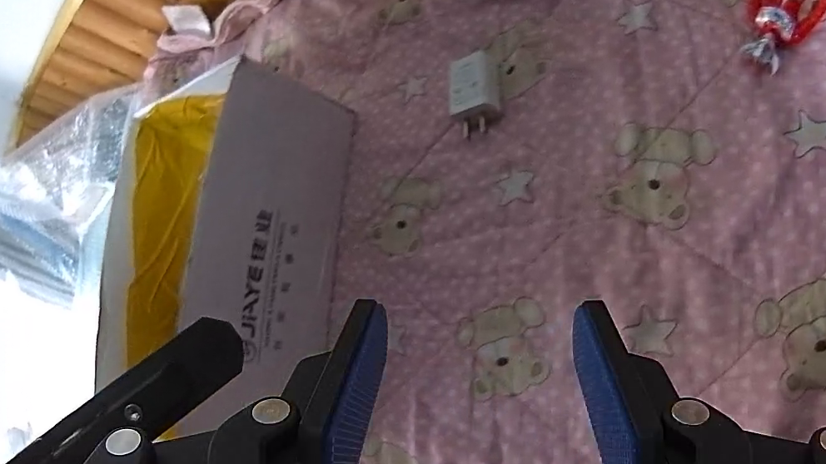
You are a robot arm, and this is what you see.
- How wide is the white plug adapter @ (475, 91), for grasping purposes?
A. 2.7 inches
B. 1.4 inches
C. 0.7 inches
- B.
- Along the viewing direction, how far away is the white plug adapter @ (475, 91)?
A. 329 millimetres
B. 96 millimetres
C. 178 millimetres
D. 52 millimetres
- A.
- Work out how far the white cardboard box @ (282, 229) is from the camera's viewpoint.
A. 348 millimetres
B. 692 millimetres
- A.
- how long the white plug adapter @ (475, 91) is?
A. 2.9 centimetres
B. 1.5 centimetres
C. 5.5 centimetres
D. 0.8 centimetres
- C.
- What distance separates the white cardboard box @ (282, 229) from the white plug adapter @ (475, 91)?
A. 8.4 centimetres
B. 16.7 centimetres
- B.
